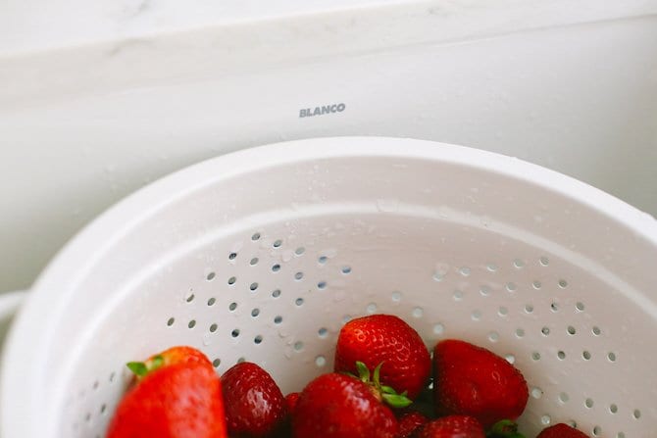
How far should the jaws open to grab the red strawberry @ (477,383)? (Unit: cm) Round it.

3cm

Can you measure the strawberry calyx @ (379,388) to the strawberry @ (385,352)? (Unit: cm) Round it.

2cm

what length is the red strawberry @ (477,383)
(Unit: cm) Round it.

4cm

